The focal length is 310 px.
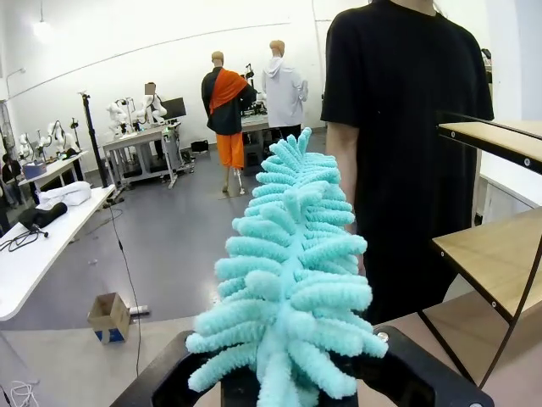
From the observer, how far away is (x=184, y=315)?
5.996 ft

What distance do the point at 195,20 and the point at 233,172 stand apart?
315.7 centimetres

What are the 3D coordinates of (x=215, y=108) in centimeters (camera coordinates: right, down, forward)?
(-62.2, -109.7, 324.8)

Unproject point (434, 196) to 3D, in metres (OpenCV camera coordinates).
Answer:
(0.364, -0.026, 0.623)

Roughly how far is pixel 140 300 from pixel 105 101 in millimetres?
4530

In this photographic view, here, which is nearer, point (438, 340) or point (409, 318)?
point (438, 340)

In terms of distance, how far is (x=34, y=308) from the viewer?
1945 mm

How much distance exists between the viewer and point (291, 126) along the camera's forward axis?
3.169 metres

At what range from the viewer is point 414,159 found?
0.597m

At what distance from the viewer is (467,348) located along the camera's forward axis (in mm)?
397

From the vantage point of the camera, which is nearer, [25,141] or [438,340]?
[438,340]

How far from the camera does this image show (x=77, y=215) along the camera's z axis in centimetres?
125.0

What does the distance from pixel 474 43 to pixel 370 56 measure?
320 millimetres

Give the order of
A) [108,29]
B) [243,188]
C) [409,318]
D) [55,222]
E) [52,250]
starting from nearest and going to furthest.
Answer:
[409,318]
[52,250]
[55,222]
[243,188]
[108,29]

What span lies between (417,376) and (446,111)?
25.28 inches

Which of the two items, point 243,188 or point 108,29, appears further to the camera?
point 108,29

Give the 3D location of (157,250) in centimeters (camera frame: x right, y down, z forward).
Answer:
(-103.6, 38.5, 263.0)

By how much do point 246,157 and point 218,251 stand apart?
2183 mm

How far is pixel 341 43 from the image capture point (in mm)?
564

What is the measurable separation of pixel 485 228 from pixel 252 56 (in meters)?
5.794

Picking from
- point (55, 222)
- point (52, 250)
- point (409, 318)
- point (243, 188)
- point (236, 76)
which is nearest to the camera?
point (409, 318)

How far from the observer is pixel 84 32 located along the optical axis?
14.165ft

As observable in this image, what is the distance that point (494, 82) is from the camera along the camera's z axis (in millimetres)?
1509
